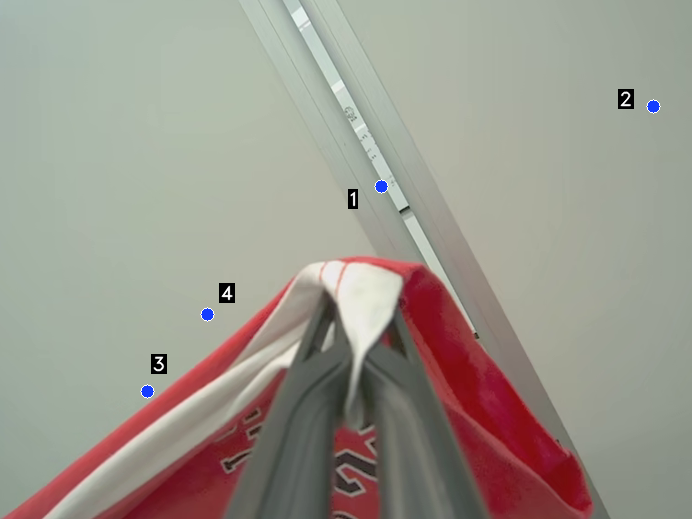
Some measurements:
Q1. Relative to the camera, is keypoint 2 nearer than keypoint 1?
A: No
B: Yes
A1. B

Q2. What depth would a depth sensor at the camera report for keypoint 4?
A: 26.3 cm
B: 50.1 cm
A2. B

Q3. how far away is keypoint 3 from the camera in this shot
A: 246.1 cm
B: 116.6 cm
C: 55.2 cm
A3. C

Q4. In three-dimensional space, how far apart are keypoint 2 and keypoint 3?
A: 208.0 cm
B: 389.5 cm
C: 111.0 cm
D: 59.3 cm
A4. D

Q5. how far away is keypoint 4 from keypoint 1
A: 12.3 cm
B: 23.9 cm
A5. B

